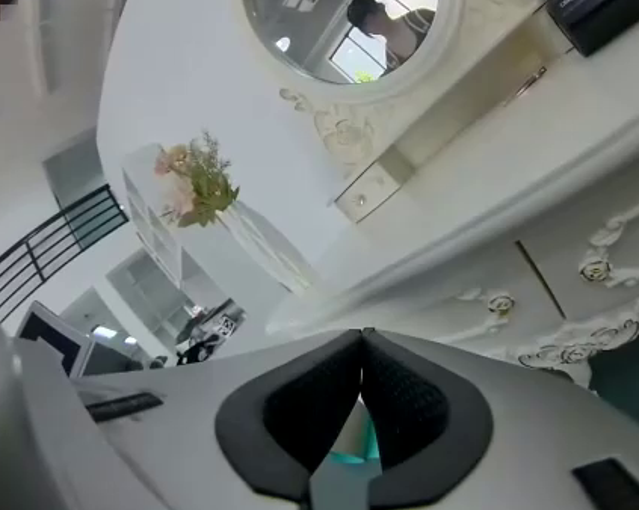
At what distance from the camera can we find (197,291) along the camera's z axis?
163.7 cm

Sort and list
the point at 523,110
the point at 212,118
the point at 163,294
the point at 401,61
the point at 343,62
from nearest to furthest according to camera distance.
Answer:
the point at 523,110 → the point at 401,61 → the point at 343,62 → the point at 212,118 → the point at 163,294

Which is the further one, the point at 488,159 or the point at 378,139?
the point at 378,139

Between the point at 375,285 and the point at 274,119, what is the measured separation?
623 millimetres

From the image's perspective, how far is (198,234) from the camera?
1.155 m

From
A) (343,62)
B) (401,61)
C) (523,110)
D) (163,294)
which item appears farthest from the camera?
(163,294)

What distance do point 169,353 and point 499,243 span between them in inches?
119.35

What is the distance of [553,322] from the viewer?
142mm

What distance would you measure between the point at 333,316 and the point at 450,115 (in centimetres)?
41.2

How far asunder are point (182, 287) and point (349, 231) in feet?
5.668

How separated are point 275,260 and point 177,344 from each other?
2.467m

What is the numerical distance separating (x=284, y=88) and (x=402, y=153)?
36.8cm

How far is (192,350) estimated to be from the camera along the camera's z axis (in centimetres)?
115.0

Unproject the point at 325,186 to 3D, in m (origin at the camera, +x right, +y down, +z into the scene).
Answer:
(0.015, -0.207, 0.670)

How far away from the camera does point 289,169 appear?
709 millimetres

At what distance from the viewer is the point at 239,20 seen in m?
0.438

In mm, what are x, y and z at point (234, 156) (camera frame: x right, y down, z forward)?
(-340, -371, 826)

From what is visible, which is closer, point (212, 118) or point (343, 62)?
point (343, 62)

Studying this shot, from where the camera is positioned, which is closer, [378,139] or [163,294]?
[378,139]

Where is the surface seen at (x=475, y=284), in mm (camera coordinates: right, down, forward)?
(127, 29, 164)

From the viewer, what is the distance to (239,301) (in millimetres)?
1152

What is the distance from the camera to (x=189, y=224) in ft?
1.379

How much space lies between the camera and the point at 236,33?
482 millimetres
